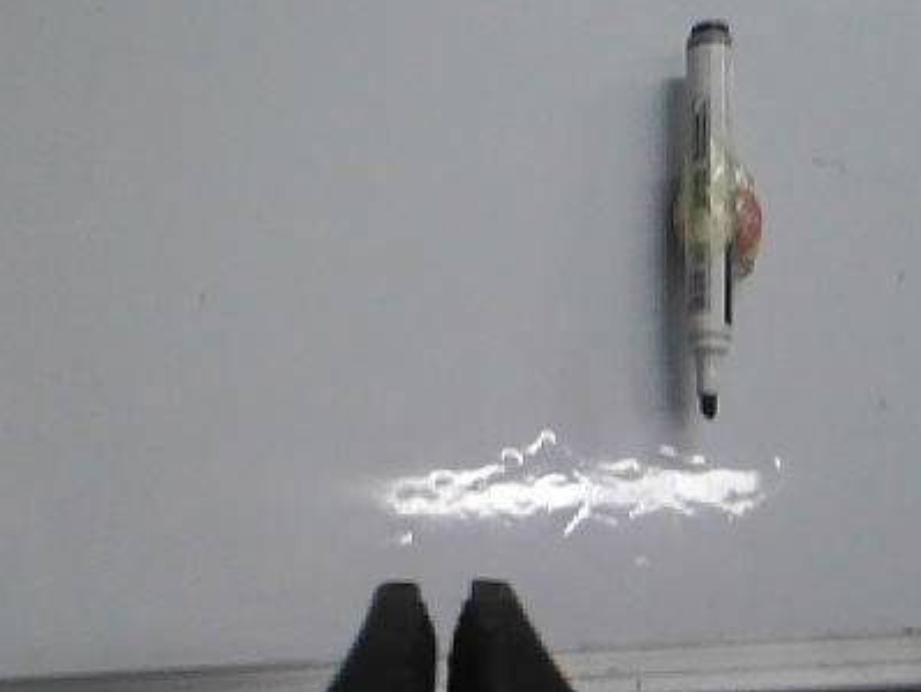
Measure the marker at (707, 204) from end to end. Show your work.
Physical size ≈ 13.2 cm
Opposite edges: (703, 413), (712, 22)
Size in the image = √((712 - 703)² + (413 - 22)²) = 391 px
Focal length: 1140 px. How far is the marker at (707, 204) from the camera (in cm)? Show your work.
Distance from the camera = focal length × physical size / size in the image = 1140 × 13.2 / 391 = 38.5 cm
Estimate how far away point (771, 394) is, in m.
0.386
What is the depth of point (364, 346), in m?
0.374
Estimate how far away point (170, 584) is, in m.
0.356
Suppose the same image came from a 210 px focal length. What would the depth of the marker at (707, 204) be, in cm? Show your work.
Distance from the camera = focal length × physical size / size in the image = 210 × 13.2 / 391 = 7.1 cm
